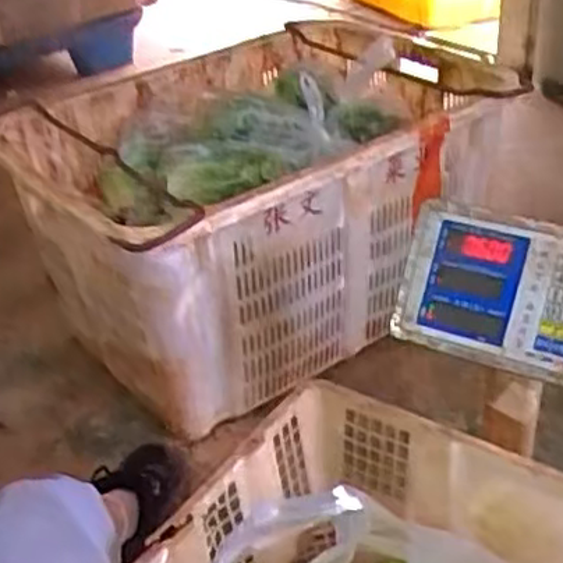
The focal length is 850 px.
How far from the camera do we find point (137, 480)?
0.99 metres

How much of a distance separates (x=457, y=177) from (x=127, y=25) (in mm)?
1427

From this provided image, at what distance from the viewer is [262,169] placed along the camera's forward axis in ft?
3.52

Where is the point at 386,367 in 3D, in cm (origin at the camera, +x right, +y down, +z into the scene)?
(16.1, 13.1, 129.3)

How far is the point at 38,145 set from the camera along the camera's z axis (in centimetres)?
125.8

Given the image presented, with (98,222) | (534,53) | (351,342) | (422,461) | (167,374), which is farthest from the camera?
(534,53)

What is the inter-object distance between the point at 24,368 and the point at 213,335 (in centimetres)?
39.4

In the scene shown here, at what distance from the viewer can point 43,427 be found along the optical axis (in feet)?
4.02

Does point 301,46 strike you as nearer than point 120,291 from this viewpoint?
No

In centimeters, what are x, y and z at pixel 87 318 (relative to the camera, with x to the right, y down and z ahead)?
(-28.5, 5.4, 124.9)

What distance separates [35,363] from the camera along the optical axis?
1310 millimetres

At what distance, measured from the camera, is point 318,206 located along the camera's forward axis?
1073mm

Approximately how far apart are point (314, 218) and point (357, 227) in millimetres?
85

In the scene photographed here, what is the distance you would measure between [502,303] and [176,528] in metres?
0.38

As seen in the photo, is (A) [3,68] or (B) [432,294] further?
(A) [3,68]

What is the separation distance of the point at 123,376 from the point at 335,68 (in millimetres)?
622

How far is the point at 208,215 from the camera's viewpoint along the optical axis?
943 millimetres

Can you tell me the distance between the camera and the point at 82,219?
974 mm

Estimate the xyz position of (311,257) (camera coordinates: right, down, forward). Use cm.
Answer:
(4.0, -3.2, 112.6)

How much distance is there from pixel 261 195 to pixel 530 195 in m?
0.76

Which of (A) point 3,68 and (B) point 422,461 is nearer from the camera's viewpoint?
(B) point 422,461

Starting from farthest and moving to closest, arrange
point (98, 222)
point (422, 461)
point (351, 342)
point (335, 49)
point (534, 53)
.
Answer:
1. point (534, 53)
2. point (335, 49)
3. point (351, 342)
4. point (98, 222)
5. point (422, 461)

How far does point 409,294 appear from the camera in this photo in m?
0.87
